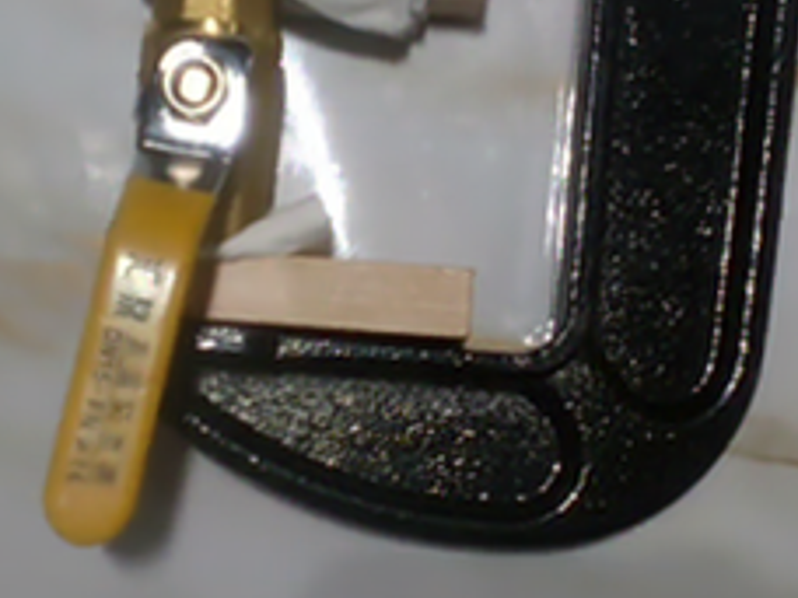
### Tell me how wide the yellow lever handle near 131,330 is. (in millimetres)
16

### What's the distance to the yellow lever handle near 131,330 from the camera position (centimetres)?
28.4

